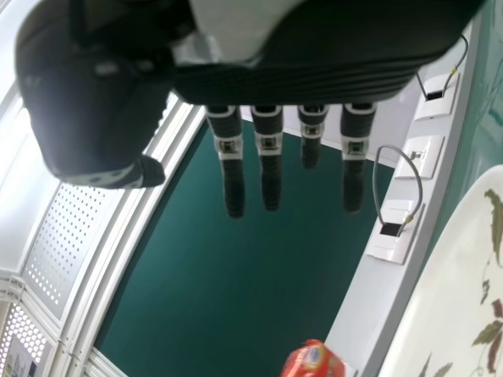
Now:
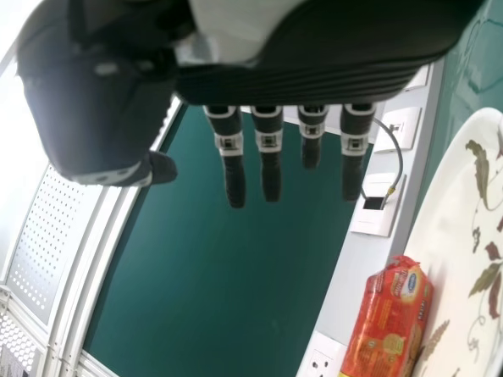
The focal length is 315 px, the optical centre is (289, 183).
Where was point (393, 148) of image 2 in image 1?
[413, 176]
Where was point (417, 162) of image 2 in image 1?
[436, 191]
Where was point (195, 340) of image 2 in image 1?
[205, 347]
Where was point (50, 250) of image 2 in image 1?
[68, 247]
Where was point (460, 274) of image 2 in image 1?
[467, 321]
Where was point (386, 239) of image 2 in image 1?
[400, 266]
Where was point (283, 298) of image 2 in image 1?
[295, 314]
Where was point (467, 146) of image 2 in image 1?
[485, 194]
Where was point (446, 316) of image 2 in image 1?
[450, 358]
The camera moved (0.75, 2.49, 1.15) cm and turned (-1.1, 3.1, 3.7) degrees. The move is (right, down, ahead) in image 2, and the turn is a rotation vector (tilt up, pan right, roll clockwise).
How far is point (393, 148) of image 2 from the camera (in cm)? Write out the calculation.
Same point in image 1: (413, 176)
Lens distortion: too large to triangulate
Estimated depth: about 54.2 cm
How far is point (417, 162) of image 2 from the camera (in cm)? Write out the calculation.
Same point in image 1: (436, 191)
Lens distortion: too large to triangulate
Estimated depth: about 50.5 cm
